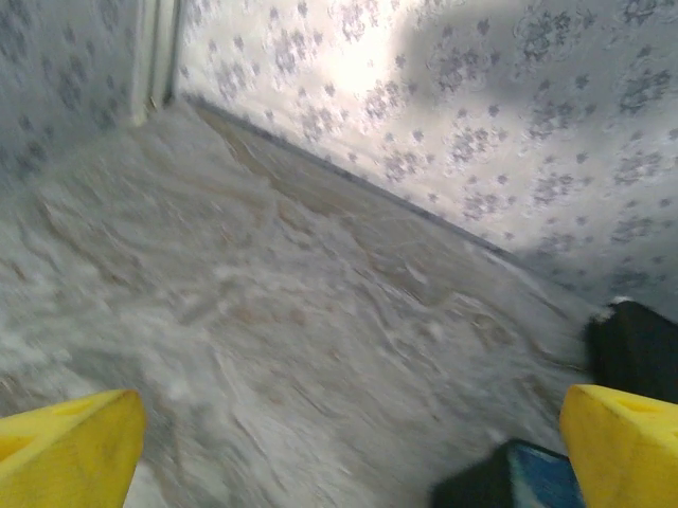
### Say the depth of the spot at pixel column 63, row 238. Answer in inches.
12.4 inches

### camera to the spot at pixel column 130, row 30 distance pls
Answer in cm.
43.4 centimeters

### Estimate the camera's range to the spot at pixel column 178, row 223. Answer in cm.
36.7 centimeters

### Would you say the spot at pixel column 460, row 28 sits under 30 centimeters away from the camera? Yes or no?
No

